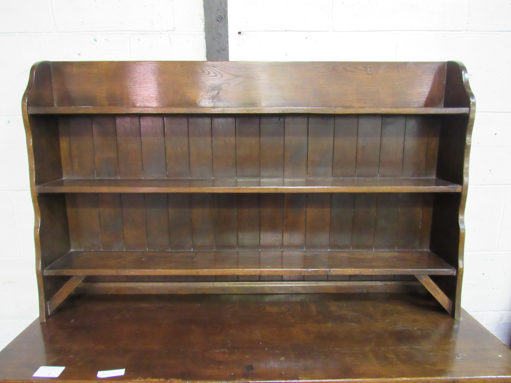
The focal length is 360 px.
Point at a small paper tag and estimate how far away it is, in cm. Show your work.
Location: (48, 371)
Opposite edges: (32, 375), (63, 370)
Apparent size = sqrt((63 - 32)^2 + (375 - 370)^2) = 31 px
Actual size ≈ 7.6 cm
Distance from the camera = focal length * actual size / apparent size = 360 * 7.6 / 31 = 88.3 cm
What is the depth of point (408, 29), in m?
1.14
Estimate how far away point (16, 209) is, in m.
1.22
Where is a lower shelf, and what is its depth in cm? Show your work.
Location: (246, 262)
Opposite edges: (44, 271), (448, 265)
Apparent size = sqrt((448 - 44)^2 + (271 - 265)^2) = 404 px
Actual size ≈ 122.0 cm
Distance from the camera = focal length * actual size / apparent size = 360 * 122.0 / 404 = 108.7 cm
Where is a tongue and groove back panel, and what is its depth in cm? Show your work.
Location: (250, 147)
Opposite edges: (61, 147), (436, 145)
Apparent size = sqrt((436 - 61)^2 + (147 - 145)^2) = 375 px
Actual size ≈ 117.1 cm
Distance from the camera = focal length * actual size / apparent size = 360 * 117.1 / 375 = 112.4 cm
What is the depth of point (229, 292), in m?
1.19
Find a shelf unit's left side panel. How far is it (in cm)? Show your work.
Location: (44, 173)
Opposite edges: (38, 63), (44, 318)
Apparent size = sqrt((44 - 38)^2 + (318 - 63)^2) = 255 px
Actual size ≈ 73.9 cm
Distance from the camera = focal length * actual size / apparent size = 360 * 73.9 / 255 = 104.3 cm
